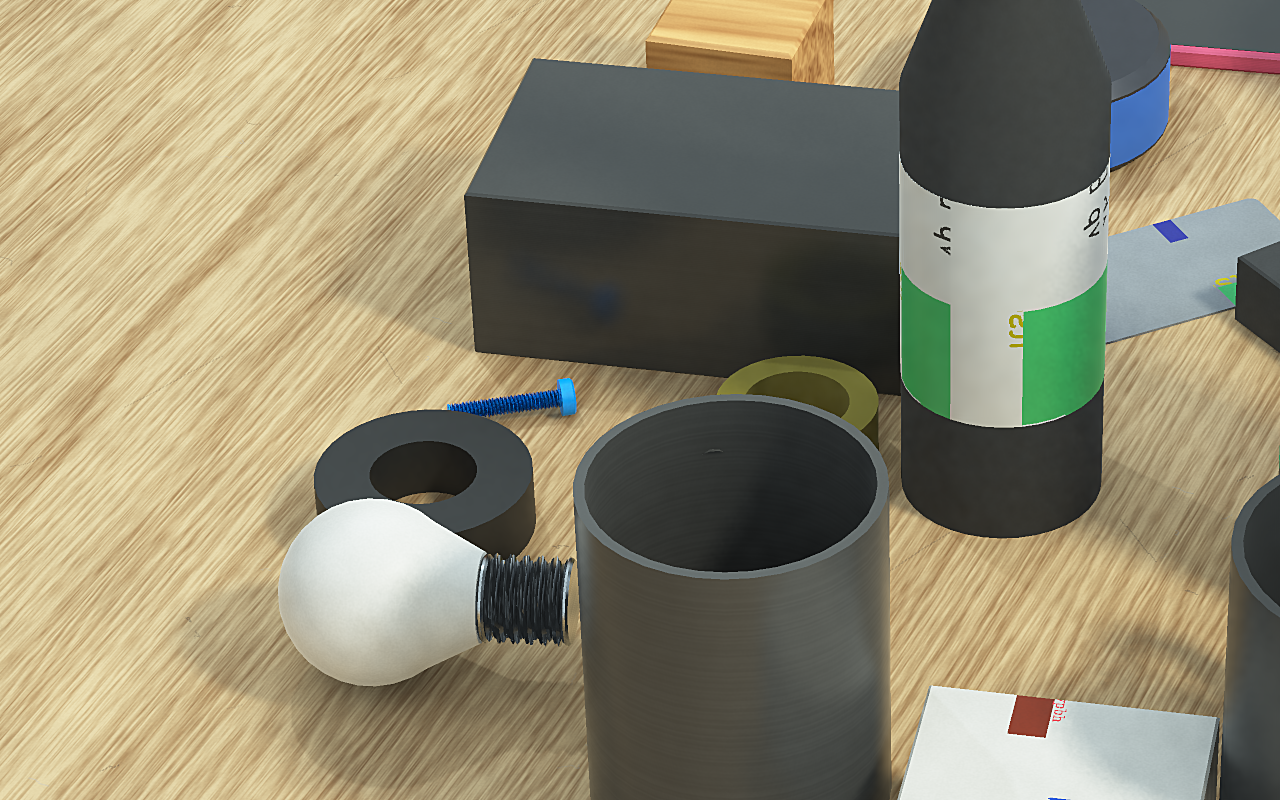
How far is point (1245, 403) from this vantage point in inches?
54.24

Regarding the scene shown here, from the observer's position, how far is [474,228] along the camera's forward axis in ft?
4.56

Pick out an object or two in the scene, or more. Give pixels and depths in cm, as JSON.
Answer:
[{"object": "bolt", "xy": [524, 402], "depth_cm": 138.0}, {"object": "bulb", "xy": [411, 594], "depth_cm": 124.8}]

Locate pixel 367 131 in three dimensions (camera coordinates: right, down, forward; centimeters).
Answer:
(-9.3, -9.1, 153.0)

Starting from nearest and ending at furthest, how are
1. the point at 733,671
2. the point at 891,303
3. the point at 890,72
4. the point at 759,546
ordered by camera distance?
the point at 733,671 < the point at 759,546 < the point at 891,303 < the point at 890,72

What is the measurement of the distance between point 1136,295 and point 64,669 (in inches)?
14.48

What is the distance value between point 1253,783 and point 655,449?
7.26 inches

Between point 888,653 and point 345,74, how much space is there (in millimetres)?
438

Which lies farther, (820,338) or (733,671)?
(820,338)

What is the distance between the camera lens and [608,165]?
1.39 metres

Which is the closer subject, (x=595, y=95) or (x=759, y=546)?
(x=759, y=546)

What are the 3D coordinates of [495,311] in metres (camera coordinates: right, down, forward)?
(-0.045, -0.028, 1.405)

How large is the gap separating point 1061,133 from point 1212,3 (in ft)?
1.08

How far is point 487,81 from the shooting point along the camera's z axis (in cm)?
155.4

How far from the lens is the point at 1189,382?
1.39m

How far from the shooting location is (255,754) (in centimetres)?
125.5

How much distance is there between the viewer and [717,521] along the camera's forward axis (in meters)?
1.23

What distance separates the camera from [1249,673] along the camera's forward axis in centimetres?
113.9
